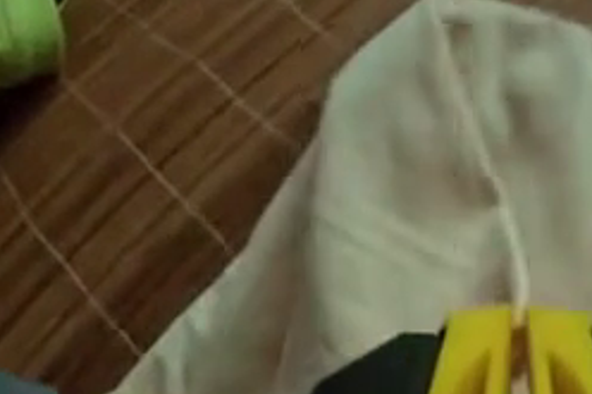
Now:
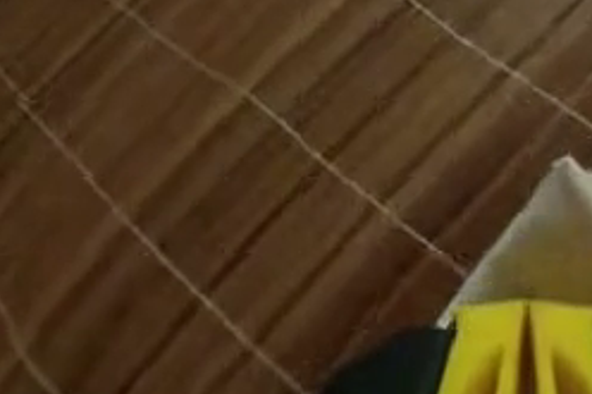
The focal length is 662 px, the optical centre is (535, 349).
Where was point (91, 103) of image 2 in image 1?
[172, 5]
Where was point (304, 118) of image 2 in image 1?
[309, 6]
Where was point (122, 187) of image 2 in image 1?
[191, 45]
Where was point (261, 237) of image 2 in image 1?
[277, 64]
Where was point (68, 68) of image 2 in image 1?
out of view
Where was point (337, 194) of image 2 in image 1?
[325, 41]
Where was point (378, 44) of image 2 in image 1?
out of view
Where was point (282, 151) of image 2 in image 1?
[294, 22]
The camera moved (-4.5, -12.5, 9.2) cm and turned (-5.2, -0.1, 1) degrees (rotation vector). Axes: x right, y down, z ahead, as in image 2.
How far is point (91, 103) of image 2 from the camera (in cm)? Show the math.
Same point in image 1: (172, 5)
Lens distortion: too large to triangulate
Estimated depth ≈ 19.3 cm
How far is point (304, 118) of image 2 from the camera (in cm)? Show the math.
Same point in image 1: (309, 6)
Lens distortion: too large to triangulate
Estimated depth ≈ 18.5 cm
